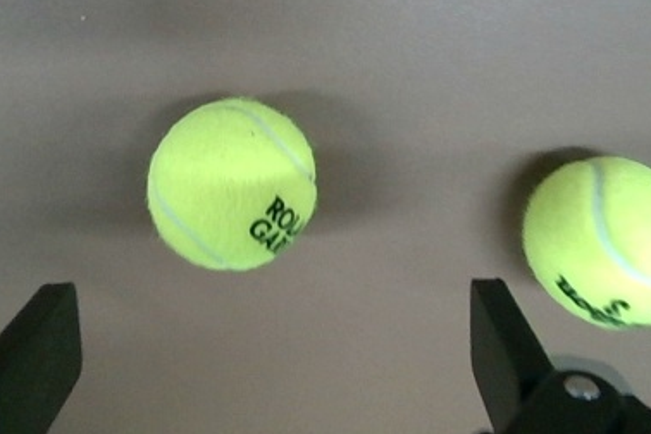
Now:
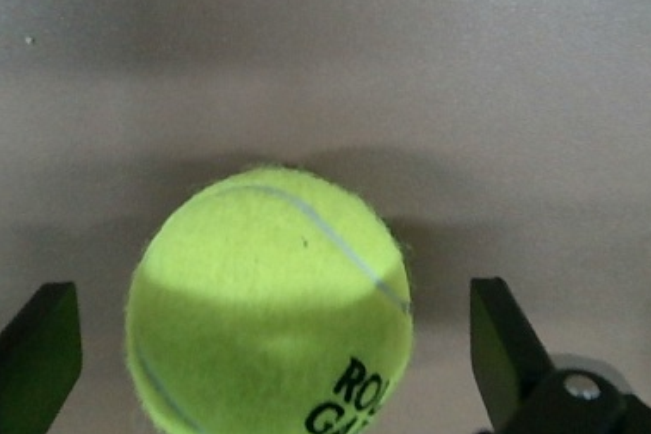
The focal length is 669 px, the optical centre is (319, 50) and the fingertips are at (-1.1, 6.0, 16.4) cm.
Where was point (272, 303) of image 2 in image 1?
[233, 164]
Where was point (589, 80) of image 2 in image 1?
[436, 52]
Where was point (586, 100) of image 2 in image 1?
[434, 65]
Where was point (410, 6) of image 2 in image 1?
[326, 2]
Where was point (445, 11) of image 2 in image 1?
[347, 6]
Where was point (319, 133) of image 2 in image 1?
[266, 81]
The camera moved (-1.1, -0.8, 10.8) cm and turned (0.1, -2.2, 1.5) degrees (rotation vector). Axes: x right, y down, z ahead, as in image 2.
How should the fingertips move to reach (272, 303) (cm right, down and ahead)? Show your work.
Match in image 1: (233, 164)
Lens distortion: small
Corrected for the turn = (233, 164) rotated by (-0.1, 2.2, -1.5) degrees = (262, 167)
Disparity in y = 167 - 303 = -136 px
Pixels from centre = 167 - 50 = 117 px
Depth = (focal length · move down - pixels from centre · move ahead) / disparity = (669 · (-0.8) - 117 · 10.8) / (-136) = (-535.2 - 1263.6) / (-136) = -1798.8 / (-136) = 13.2 cm
Right of the camera = (x - centre x) · depth / focal length = (272 - 319) · 13.2 / 669 = -0.9 cm
Down from the camera = (y - centre y) · depth / focal length = (303 - 50) · 13.2 / 669 = 5.0 cm
From the fingertips = (right, down, depth) - fingertips = (-0.9, 5.0, 13.2) - (-1.1, 6.0, 16.4) = (0.2, -1.0, -3.2) cm
Is that point where the fingertips would close? maybe
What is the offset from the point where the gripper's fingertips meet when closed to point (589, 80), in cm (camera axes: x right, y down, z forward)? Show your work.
Match in image 1: (436, 52)
Lens distortion: small
Corrected for the turn = (436, 52) rotated by (-0.1, 2.2, -1.5) degrees = (463, 50)
Disparity in x = 463 - 589 = -126 px
Pixels from centre = 463 - 319 = 144 px
Depth = (focal length · move right - pixels from centre · move ahead) / disparity = (669 · (-1.1) - 144 · 10.8) / (-126) = (-735.9 - 1555.2) / (-126) = -2291.1 / (-126) = 18.2 cm
Right of the camera = (x - centre x) · depth / focal length = (589 - 319) · 18.2 / 669 = 7.3 cm
Down from the camera = (y - centre y) · depth / focal length = (80 - 50) · 18.2 / 669 = 0.8 cm
From the fingertips = (right, down, depth) - fingertips = (7.3, 0.8, 18.2) - (-1.1, 6.0, 16.4) = (8.4, -5.2, 1.8) cm
Is that point where the fingertips would close? no
